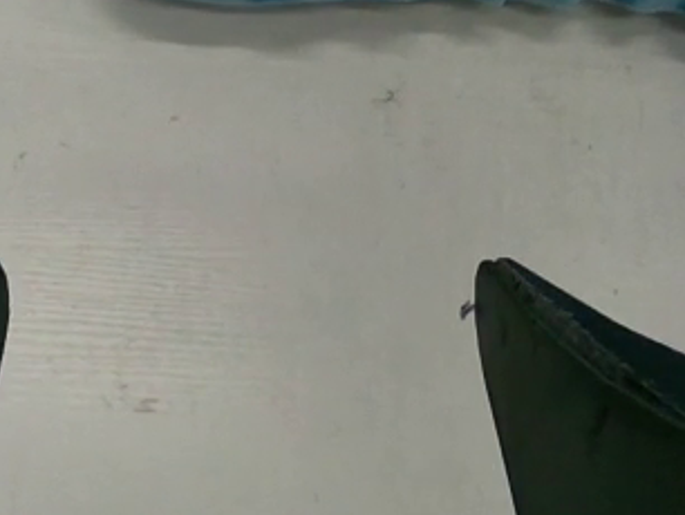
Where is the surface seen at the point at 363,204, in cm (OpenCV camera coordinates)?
(1.0, -2.5, 42.0)

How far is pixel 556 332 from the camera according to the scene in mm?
114

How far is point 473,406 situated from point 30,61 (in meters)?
0.256

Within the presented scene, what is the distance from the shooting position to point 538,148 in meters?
0.449

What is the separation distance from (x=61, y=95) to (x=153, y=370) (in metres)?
0.131

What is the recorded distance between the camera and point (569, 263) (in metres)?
0.442

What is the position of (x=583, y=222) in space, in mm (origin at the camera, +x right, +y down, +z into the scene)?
(118, -18, 448)

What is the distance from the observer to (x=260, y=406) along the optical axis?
1.283 ft

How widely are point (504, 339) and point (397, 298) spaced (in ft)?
0.905

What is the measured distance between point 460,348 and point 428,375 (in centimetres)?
2.0

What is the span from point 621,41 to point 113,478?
1.099ft

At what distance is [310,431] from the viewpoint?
0.395 m

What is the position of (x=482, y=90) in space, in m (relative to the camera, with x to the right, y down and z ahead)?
(0.070, -0.084, 0.447)

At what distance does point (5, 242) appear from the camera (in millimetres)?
375

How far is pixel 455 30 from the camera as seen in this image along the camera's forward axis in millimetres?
450

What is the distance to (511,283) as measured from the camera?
0.136m

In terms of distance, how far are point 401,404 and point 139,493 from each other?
0.120 metres

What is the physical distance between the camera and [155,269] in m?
0.389
